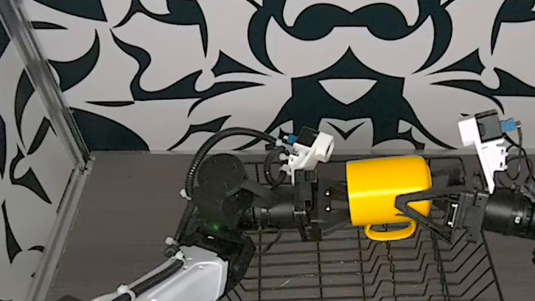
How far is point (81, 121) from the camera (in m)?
1.206
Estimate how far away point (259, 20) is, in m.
1.039
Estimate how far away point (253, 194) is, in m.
0.650
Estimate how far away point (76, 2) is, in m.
1.009
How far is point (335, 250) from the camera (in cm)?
105.5
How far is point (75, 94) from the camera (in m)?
1.148
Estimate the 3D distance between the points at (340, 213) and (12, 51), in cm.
73.0
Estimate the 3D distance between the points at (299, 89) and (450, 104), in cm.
32.2
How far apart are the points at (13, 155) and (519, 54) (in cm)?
98.4
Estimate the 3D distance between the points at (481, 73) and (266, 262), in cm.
57.6
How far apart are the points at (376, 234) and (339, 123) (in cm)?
53.7
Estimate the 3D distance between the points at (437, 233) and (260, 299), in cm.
43.1
